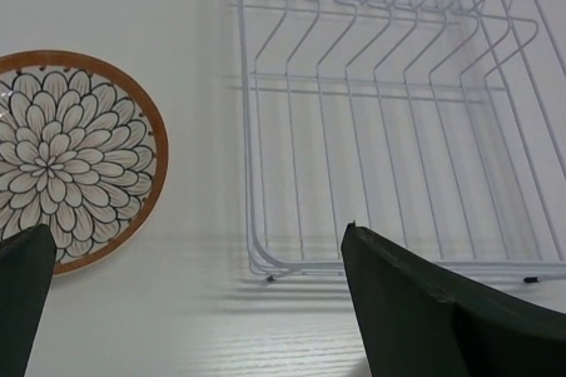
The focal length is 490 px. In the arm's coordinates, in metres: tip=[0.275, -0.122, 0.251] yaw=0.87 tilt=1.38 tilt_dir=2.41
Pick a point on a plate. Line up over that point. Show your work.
Plate: at (50, 138)
Where the gripper would land: (158, 361)
Gap right in the image: about -0.102 m
Gap up in the image: about 0.182 m
Image right, in the arm's axes = (cos(yaw), sin(yaw)) = (cos(0.87), sin(0.87)) = (0.645, 0.764)
Image up, in the arm's axes = (-sin(yaw), cos(yaw)) = (-0.764, 0.645)
Move = gap right * image right + gap up * image up = -0.102 * (0.645, 0.764) + 0.182 * (-0.764, 0.645) = (-0.205, 0.039) m
Target = tip + move = (0.275, -0.122) + (-0.205, 0.039) = (0.070, -0.083) m
Length of the move = sqrt((-0.205)^2 + 0.039^2) = 0.209 m
Lined up to begin with (within 0.02 m)? 0.209 >= 0.02, so no
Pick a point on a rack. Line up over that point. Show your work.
Rack: at (415, 110)
Where the gripper would land: (158, 361)
Gap right in the image: about 0.250 m
Gap up in the image: about 0.242 m
Image right, in the arm's axes = (cos(yaw), sin(yaw)) = (cos(0.87), sin(0.87)) = (0.645, 0.764)
Image up, in the arm's axes = (-sin(yaw), cos(yaw)) = (-0.764, 0.645)
Move = gap right * image right + gap up * image up = 0.250 * (0.645, 0.764) + 0.242 * (-0.764, 0.645) = (-0.024, 0.347) m
Target = tip + move = (0.275, -0.122) + (-0.024, 0.347) = (0.251, 0.225) m
Length of the move = sqrt((-0.024)^2 + 0.347^2) = 0.348 m
Lined up to begin with (within 0.02 m)? 0.348 >= 0.02, so no
